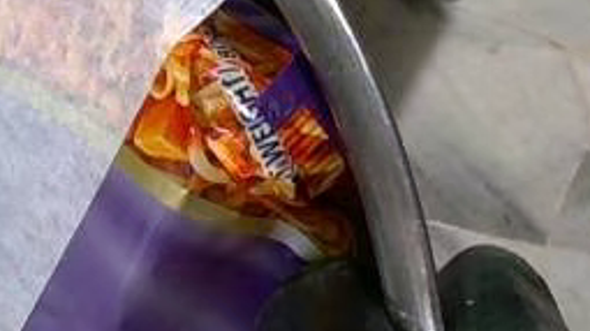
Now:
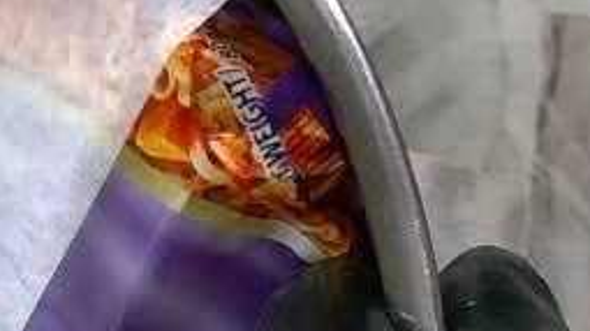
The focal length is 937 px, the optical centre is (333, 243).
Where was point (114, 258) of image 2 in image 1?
moved
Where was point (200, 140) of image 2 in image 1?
moved
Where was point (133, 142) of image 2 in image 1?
moved
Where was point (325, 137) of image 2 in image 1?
moved
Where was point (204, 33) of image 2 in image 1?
moved
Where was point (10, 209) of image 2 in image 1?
moved
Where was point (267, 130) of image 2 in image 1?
moved
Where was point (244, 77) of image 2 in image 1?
moved
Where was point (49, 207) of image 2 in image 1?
moved
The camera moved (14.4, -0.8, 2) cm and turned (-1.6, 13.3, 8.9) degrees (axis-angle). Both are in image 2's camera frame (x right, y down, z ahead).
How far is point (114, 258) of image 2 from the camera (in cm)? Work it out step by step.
In image 1: it moved, so can't triangulate
Estimated depth ≈ 10.8 cm
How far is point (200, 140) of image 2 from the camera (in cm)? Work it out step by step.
In image 1: it moved, so can't triangulate
Estimated depth ≈ 10.0 cm
